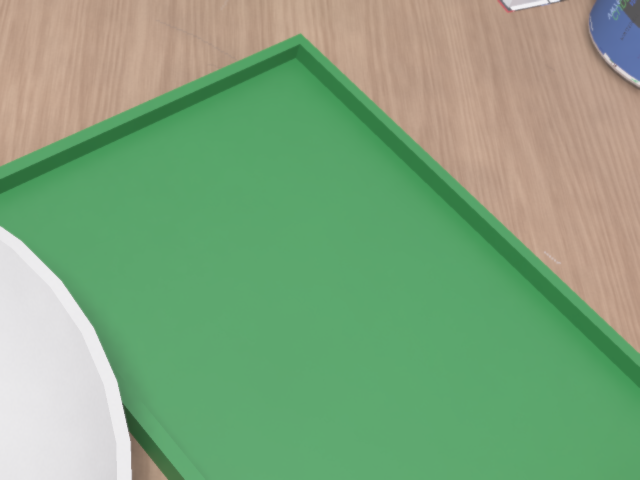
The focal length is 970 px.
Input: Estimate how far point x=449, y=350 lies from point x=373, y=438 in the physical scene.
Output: Around 4.1 centimeters.
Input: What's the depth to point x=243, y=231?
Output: Around 30.5 centimeters.
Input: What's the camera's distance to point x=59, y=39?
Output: Around 33.9 centimeters.
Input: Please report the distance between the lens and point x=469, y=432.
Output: Around 28.2 centimeters.
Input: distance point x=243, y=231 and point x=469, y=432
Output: Around 9.3 centimeters.
